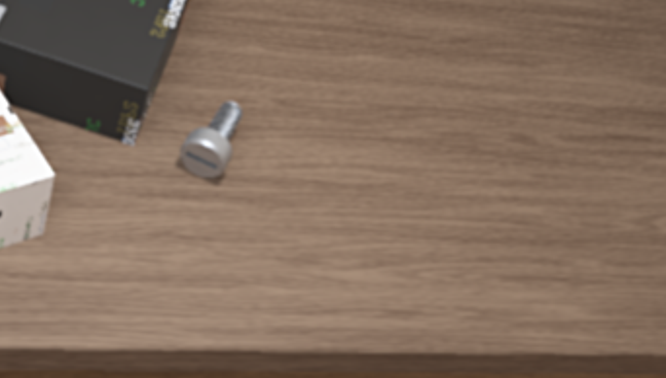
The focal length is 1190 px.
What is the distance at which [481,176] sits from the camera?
3.350ft

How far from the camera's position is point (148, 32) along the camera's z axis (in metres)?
0.923

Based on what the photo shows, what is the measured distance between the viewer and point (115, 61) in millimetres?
889

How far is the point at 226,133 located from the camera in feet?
3.046

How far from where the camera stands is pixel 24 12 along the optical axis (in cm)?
89.5

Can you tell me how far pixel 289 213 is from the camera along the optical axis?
0.926m

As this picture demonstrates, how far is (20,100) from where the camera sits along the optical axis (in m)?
0.907

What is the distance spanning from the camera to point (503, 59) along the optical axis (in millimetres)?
1140

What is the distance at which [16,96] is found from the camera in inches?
35.61
